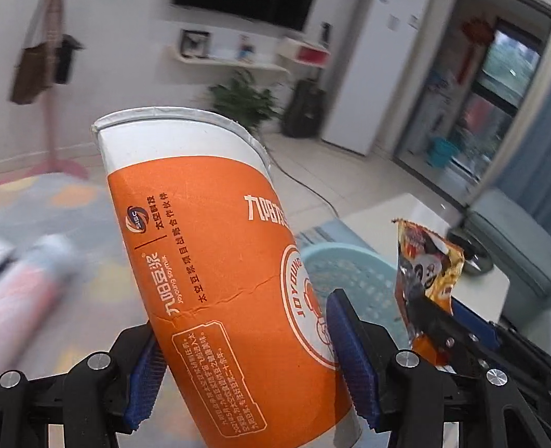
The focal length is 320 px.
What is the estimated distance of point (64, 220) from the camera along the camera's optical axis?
27.5 cm

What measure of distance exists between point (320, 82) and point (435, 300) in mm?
2717

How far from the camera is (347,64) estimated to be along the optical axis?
93.33 inches

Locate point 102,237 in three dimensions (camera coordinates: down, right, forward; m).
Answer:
(0.013, -0.167, 0.278)

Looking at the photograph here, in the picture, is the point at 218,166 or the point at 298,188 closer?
the point at 218,166

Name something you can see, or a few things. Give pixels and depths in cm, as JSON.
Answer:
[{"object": "tall orange-and-white paper cup", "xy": [224, 291], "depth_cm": 8.7}]

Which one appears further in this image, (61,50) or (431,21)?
(431,21)

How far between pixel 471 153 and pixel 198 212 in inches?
176.27

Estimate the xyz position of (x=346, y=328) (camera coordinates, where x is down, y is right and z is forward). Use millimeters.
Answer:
(32, 22, 92)

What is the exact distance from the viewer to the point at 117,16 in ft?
4.020

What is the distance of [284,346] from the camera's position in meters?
0.087

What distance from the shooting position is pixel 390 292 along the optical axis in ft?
1.767

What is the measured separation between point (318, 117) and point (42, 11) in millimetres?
2268

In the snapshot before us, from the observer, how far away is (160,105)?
1752mm

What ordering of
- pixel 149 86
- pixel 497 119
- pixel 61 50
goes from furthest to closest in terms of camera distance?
pixel 497 119 > pixel 149 86 > pixel 61 50

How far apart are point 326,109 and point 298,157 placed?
26.20 inches

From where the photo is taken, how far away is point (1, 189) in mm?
268

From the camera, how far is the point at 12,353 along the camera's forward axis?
15.1 centimetres
